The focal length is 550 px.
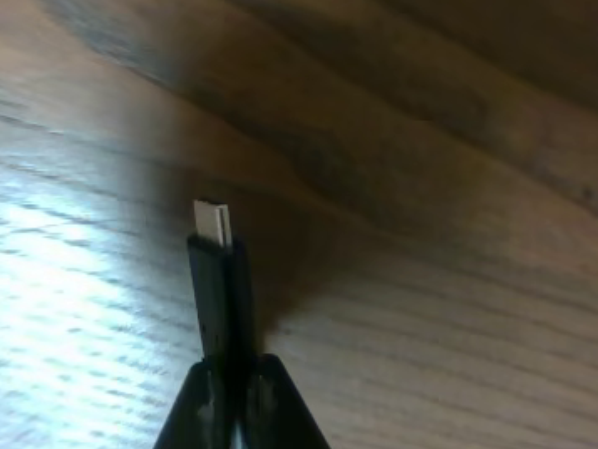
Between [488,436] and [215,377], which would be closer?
[215,377]

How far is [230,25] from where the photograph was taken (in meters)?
0.089

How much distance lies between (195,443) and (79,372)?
0.162 ft

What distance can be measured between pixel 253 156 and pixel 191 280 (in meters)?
0.027

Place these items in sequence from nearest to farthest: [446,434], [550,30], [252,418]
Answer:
[252,418] < [550,30] < [446,434]

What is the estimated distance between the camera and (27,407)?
10.8 cm

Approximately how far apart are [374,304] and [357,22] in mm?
54

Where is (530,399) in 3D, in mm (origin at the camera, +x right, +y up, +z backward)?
(49, -38, -127)

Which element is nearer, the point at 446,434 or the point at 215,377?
the point at 215,377

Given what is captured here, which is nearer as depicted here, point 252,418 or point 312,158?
point 252,418

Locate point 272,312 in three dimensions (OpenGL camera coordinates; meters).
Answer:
(-0.006, -0.017, -0.109)

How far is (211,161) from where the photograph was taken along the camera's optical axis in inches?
3.81

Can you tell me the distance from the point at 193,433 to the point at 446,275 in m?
0.062

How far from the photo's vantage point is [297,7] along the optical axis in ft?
0.296

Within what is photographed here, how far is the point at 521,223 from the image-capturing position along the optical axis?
0.111 m

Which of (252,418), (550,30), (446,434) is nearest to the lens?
(252,418)

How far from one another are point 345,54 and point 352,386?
2.66 inches

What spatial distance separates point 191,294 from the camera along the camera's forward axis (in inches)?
4.14

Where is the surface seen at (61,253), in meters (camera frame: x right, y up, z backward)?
(-0.045, -0.006, -0.098)

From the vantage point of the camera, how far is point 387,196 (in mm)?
105

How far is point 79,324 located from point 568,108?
10.0 cm

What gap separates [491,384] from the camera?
12.4cm

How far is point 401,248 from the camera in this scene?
4.29 inches
